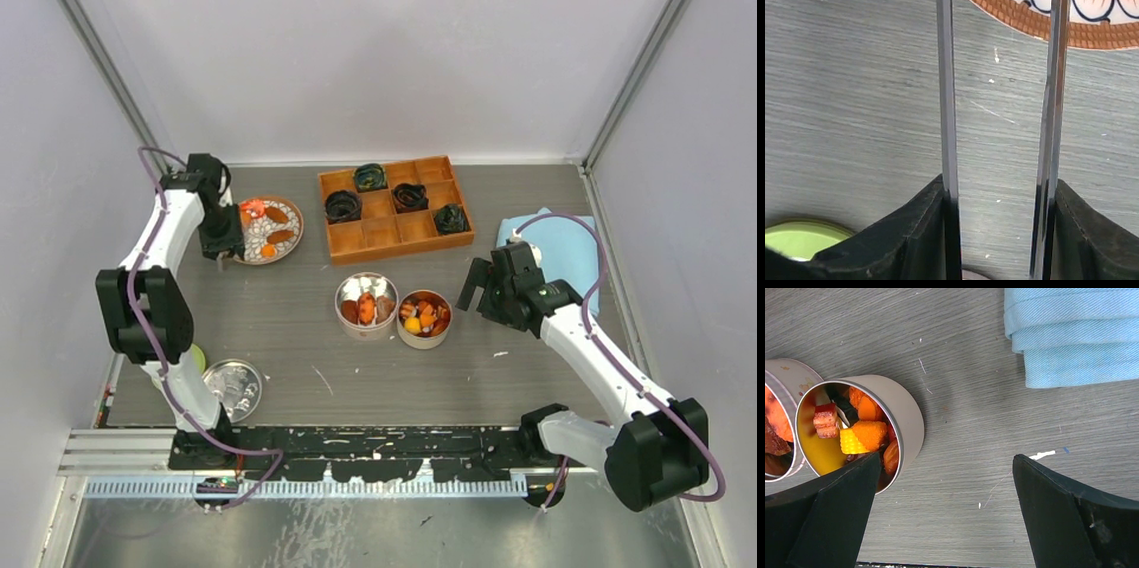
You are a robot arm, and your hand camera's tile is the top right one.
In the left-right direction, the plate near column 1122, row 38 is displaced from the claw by six centimetres to the right.
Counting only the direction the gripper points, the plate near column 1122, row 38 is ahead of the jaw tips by eight centimetres.
